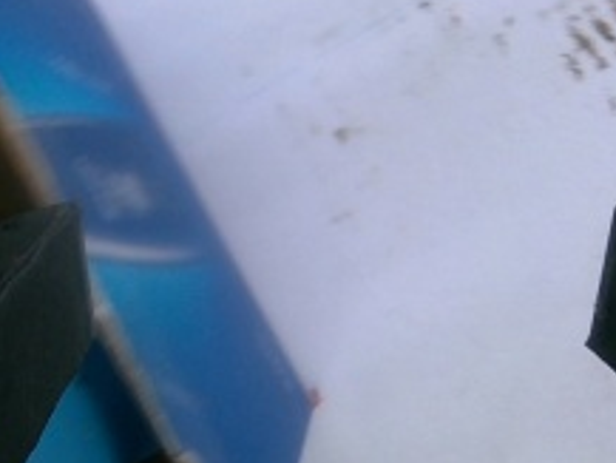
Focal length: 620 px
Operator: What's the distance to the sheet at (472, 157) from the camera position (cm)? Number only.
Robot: 30.7
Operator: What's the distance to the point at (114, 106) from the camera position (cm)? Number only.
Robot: 25.6
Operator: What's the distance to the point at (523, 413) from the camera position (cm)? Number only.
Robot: 31.4
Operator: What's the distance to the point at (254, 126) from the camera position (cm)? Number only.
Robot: 31.3
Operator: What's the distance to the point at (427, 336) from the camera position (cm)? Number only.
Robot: 31.4
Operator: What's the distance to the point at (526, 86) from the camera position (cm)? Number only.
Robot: 30.3
